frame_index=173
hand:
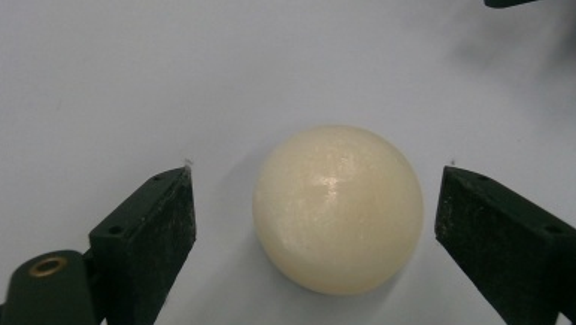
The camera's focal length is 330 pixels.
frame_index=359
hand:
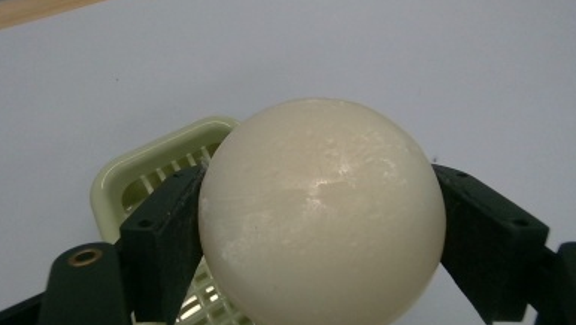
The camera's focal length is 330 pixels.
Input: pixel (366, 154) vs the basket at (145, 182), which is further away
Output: basket at (145, 182)
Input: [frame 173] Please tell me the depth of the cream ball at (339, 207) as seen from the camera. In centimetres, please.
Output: 11.6
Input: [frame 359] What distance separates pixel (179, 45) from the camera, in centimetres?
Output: 24.4
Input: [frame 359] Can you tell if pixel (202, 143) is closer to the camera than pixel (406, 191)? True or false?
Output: False.
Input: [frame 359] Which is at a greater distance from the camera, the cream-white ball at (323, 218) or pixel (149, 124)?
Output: pixel (149, 124)
